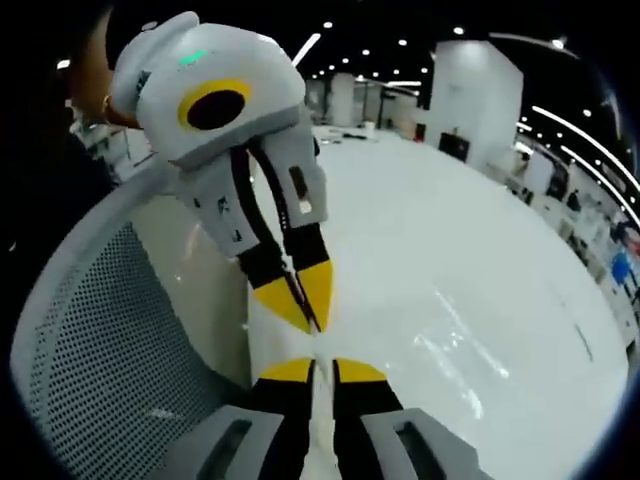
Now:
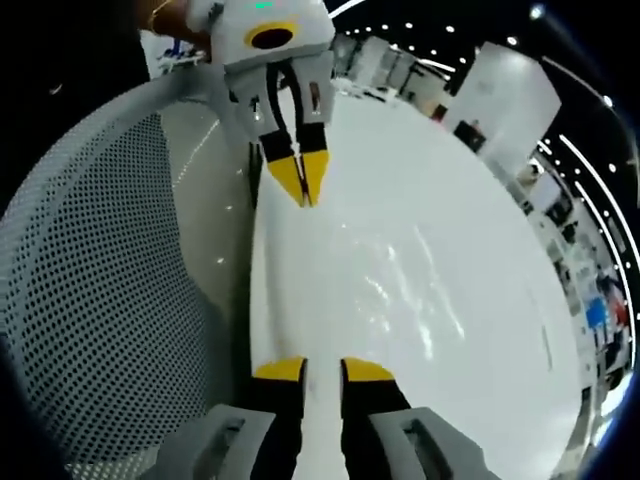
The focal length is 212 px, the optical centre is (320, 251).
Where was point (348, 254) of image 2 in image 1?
[352, 343]
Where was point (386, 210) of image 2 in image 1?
[388, 277]
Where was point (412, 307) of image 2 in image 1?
[431, 380]
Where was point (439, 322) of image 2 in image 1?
[463, 384]
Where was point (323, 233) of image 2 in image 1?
hidden
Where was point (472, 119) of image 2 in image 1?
[451, 127]
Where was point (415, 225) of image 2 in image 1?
[423, 283]
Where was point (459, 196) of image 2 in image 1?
[464, 226]
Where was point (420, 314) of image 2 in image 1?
[441, 384]
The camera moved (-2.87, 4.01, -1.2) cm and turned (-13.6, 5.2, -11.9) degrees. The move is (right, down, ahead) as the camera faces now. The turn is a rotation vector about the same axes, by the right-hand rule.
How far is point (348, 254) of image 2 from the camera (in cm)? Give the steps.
Match in image 1: (352, 343)
Lens distortion: too large to triangulate
Estimated depth ≈ 20.9 cm
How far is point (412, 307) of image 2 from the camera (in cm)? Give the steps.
Match in image 1: (431, 380)
Lens distortion: too large to triangulate
Estimated depth ≈ 19.6 cm
